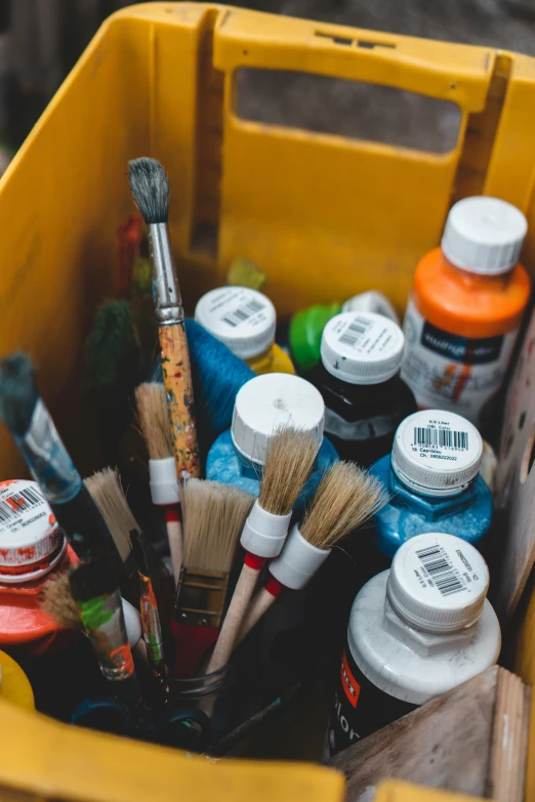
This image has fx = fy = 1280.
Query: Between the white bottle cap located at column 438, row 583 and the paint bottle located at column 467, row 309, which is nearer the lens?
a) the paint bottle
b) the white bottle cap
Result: b) the white bottle cap
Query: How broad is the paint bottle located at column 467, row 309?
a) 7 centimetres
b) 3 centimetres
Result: a) 7 centimetres
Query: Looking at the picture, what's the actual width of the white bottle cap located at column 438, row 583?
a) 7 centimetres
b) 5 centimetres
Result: b) 5 centimetres
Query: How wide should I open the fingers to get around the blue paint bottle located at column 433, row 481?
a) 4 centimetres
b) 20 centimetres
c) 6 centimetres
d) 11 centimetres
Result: c) 6 centimetres
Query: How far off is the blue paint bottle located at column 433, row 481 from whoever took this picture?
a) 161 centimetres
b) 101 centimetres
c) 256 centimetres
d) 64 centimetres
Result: d) 64 centimetres
